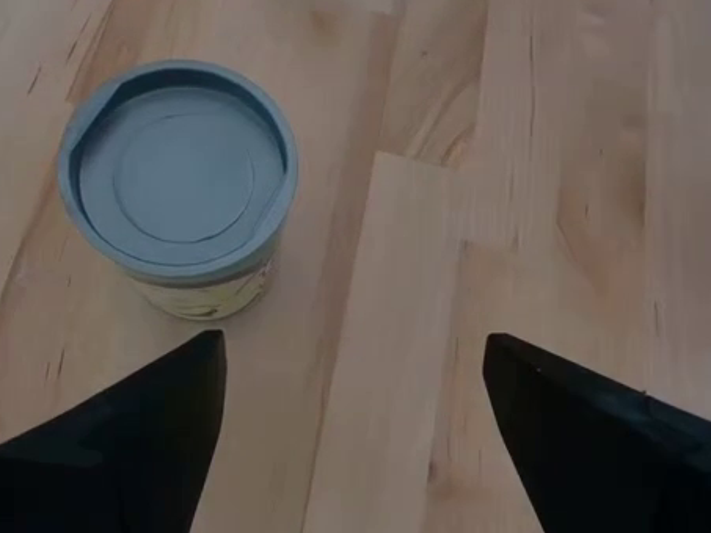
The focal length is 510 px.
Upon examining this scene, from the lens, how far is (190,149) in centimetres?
14.8

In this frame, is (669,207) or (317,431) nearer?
(317,431)

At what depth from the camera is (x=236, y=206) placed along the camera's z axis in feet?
0.480

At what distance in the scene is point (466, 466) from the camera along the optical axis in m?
0.215

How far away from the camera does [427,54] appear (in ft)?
0.874

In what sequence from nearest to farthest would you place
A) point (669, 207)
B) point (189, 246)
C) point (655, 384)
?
point (189, 246) → point (655, 384) → point (669, 207)

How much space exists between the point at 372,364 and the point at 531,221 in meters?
0.106

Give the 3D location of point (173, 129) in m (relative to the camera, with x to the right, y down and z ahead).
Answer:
(-0.054, -0.041, 0.148)

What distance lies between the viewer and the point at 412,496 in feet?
0.680

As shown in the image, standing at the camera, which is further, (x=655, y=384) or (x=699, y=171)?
(x=699, y=171)

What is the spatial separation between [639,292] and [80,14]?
0.300 metres

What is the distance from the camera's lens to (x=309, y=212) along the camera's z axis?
9.10 inches

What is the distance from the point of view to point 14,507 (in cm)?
4.0

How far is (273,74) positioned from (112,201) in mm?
135

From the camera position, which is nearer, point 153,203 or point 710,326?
point 153,203

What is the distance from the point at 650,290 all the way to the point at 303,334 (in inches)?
6.69

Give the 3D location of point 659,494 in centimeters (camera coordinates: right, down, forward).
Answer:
(3.7, 2.8, 6.3)

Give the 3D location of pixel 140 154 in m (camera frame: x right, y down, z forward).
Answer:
(-0.063, -0.033, 0.144)

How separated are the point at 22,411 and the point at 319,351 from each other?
11.9cm

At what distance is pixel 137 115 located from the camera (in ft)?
0.476

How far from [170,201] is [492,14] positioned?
22.2 centimetres

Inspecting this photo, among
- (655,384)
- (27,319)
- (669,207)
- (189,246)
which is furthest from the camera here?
(669,207)

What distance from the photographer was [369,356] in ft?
0.719
